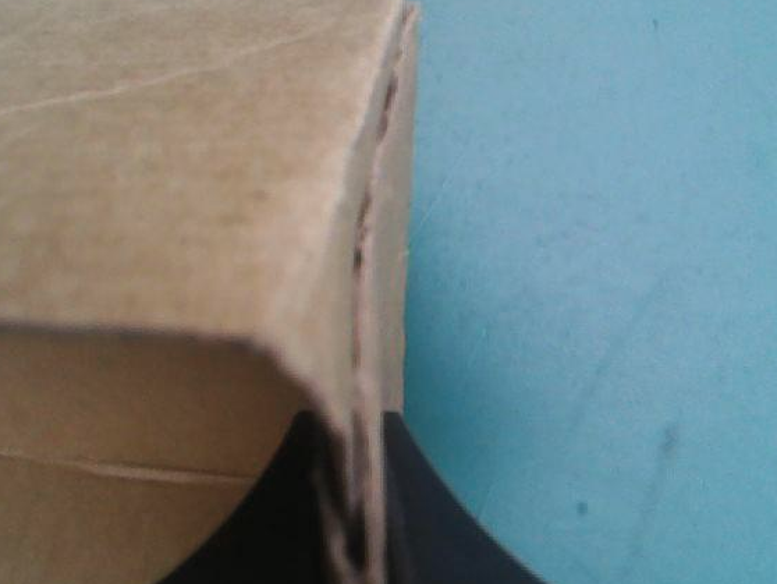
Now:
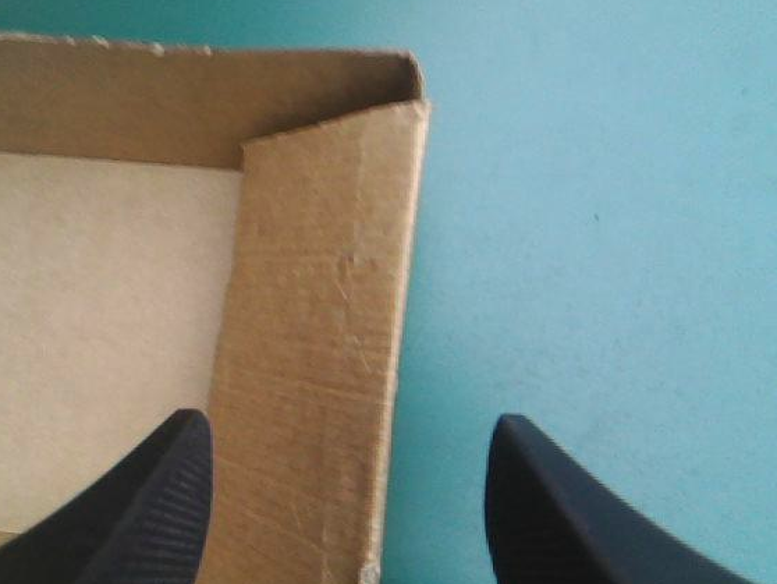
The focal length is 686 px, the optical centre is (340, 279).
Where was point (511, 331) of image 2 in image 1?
[555, 170]
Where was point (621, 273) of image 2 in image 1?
[691, 93]
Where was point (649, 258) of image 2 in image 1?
[726, 72]
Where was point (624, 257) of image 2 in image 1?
[694, 72]
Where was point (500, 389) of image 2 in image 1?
[543, 241]
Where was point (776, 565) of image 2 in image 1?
out of view
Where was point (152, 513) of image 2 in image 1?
on the gripper
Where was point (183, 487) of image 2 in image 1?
on the gripper
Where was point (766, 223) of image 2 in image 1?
out of view
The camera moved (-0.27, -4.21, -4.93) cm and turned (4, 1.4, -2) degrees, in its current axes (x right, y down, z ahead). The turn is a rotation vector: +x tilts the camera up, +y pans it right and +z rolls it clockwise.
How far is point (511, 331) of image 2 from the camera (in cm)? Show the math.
Match in image 1: (555, 170)
Lens distortion: small
Without the rotation = (555, 170) rotated by (-4, -1.4, 2) degrees = (538, 226)
Disparity in y = 226 - 331 = -105 px
Pixels from centre = 226 - 279 = -53 px
Depth = (focal length × move down - pixels from centre × move ahead) / disparity = (686 × (-4.21) - (-53) × (-4.93)) / (-105) = (-2888.06 - 261.29) / (-105) = -3149.35 / (-105) = 30.0 cm
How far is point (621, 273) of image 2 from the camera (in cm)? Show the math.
Match in image 1: (691, 93)
Lens distortion: small
Without the rotation = (691, 93) rotated by (-4, -1.4, 2) degrees = (670, 157)
Disparity in y = 157 - 273 = -116 px
Pixels from centre = 157 - 279 = -122 px
Depth = (focal length × move down - pixels from centre × move ahead) / disparity = (686 × (-4.21) - (-122) × (-4.93)) / (-116) = (-2888.06 - 601.46) / (-116) = -3489.52 / (-116) = 30.1 cm
